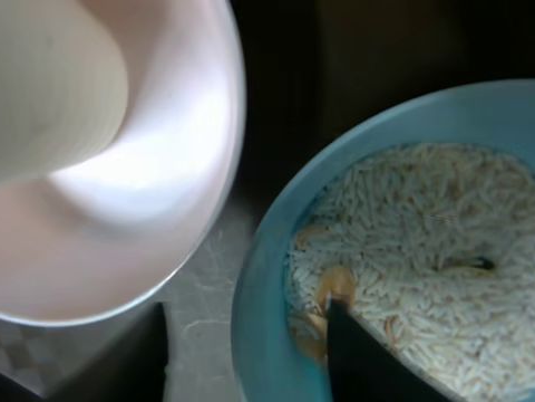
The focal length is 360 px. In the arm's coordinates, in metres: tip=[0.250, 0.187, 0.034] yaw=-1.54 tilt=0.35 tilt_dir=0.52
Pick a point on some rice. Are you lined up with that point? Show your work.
Rice: pixel (433, 206)
Going straight down, the gripper lands at: (248, 305)
Offset right in the image ≈ 0.056 m
Offset up in the image ≈ 0.030 m
Image right, in the arm's axes = (cos(yaw), sin(yaw)) = (cos(-1.54), sin(-1.54)) = (0.031, -1.000)
Image up, in the arm's axes = (-sin(yaw), cos(yaw)) = (1.000, 0.031)
Move = offset right * image right + offset up * image up = 0.056 * (0.031, -1.000) + 0.030 * (1.000, 0.031) = (0.032, -0.055) m
New position = tip + move = (0.250, 0.187) + (0.032, -0.055) = (0.282, 0.132) m
Distance to move = sqrt(0.032^2 + (-0.055)^2) = 0.064 m
Lined up (within 0.02 m)? 0.064 >= 0.02, so no
